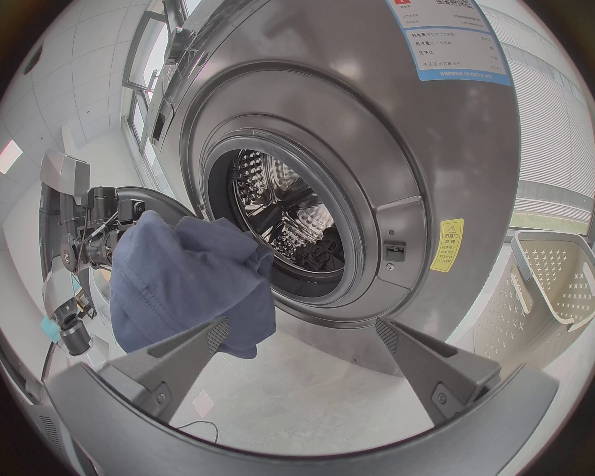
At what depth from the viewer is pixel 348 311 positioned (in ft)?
0.827

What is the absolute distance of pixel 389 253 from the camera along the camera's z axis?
0.151 m

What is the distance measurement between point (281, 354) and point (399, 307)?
1.685 feet

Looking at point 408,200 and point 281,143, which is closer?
point 408,200

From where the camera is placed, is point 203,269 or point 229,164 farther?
point 229,164

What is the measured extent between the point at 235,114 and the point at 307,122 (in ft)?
0.310

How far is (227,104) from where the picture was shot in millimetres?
144

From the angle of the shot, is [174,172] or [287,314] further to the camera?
[287,314]

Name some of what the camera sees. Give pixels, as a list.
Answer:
- basket (546, 285)

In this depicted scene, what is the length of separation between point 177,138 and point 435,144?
0.375m

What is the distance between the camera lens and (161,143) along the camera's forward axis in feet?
0.915

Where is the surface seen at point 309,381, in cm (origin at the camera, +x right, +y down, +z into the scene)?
(3.5, 45.6, 40.1)

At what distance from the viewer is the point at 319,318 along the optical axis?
330 mm

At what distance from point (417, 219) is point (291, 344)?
1.994ft

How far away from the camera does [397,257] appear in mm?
147

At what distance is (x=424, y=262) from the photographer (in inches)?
5.03

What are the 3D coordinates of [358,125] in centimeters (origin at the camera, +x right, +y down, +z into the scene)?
(4.5, -8.3, 10.0)

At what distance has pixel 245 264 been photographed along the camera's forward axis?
164 mm
